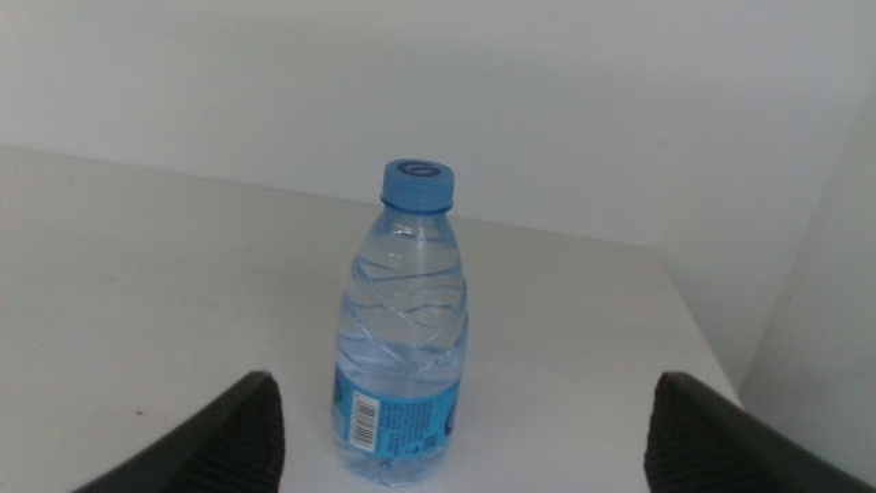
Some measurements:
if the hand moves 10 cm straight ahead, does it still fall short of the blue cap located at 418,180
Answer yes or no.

Yes

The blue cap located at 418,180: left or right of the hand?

Going by the photo, left.

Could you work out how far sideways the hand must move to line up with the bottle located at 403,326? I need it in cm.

Approximately 2.3 cm left.

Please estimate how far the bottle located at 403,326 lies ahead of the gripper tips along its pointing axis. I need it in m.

0.147 m along the approach axis.

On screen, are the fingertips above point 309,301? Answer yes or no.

No.

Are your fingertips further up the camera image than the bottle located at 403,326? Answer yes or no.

No.

